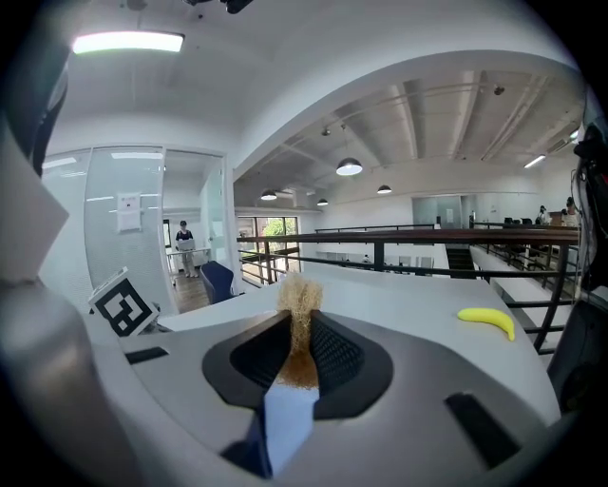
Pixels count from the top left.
[request] how much further back is the spot at pixel x=407, y=126 compared to the spot at x=300, y=295
(Unit: feet) No need to be exact. Format: JSON
[reply] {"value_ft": 9}
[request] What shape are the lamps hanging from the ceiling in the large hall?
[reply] Dome-shaped
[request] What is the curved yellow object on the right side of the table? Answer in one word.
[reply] Banana
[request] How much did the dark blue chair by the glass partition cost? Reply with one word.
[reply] Unknown
[request] Depth to the spot at pixel x=225, y=232, please. (Unit: feet) No need to be exact. Format: JSON
[reply] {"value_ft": 7}
[request] How far does the spot at pixel x=195, y=262 lie from the point of view of this shot, in feet? No need to be exact. Format: JSON
[reply] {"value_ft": 14}
